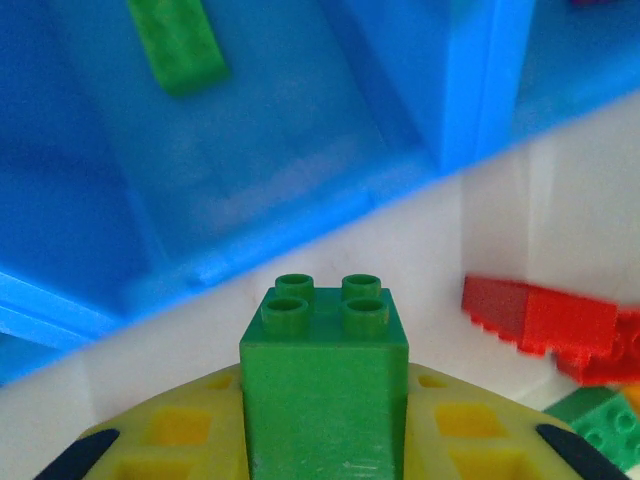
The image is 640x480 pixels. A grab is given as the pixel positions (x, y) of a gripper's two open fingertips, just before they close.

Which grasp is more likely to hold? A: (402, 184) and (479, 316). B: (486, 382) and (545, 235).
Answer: B

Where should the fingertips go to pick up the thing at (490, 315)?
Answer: [[517, 365], [532, 258]]

